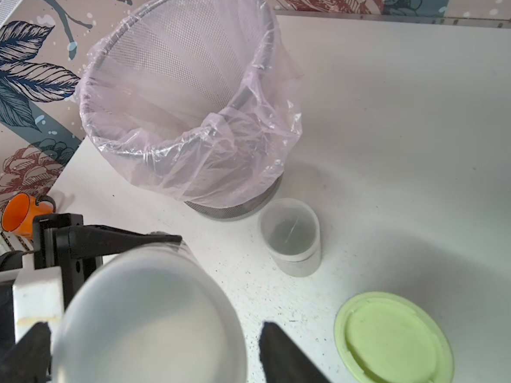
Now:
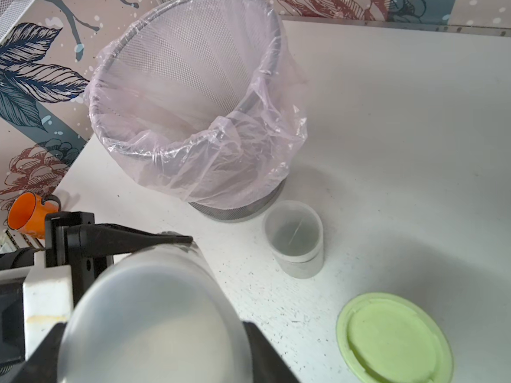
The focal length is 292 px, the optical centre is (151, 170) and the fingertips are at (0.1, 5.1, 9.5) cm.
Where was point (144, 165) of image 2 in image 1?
[135, 164]
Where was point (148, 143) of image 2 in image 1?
[139, 142]
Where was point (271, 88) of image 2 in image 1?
[264, 83]
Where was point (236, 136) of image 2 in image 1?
[229, 133]
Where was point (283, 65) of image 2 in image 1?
[276, 59]
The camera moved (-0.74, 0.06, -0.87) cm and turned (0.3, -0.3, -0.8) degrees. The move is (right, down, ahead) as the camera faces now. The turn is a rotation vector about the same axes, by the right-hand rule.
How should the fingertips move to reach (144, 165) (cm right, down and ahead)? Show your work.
Match in image 1: (135, 164)
Lens distortion: small
Without the rotation = (135, 164) rotated by (-0.3, 0.3, 0.8) degrees = (137, 165)
Disparity in x = 137 - 144 = -7 px, too small to triangulate
Depth by eye ~ 31.1 cm
Right of the camera = (x - centre x) * depth / focal length = (144 - 151) * 31.1 / 292 = -0.7 cm
Down from the camera = (y - centre y) * depth / focal length = (165 - 170) * 31.1 / 292 = -0.5 cm
From the fingertips = (right, down, depth) - fingertips = (-0.7, -0.5, 31.1) - (0.1, 5.1, 9.5) = (-0.8, -5.6, 21.6) cm
Is that point where the fingertips would close? no
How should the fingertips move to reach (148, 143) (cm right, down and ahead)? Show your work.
Match in image 1: (139, 142)
Lens distortion: small
Without the rotation = (139, 142) rotated by (-0.3, 0.3, 0.8) degrees = (141, 143)
Disparity in x = 141 - 148 = -7 px, too small to triangulate
Depth by eye ~ 30.5 cm
Right of the camera ~ -0.3 cm
Down from the camera ~ -2.6 cm
From the fingertips = (right, down, depth) - fingertips = (-0.3, -2.6, 30.5) - (0.1, 5.1, 9.5) = (-0.4, -7.7, 21.0) cm
Is that point where the fingertips would close? no
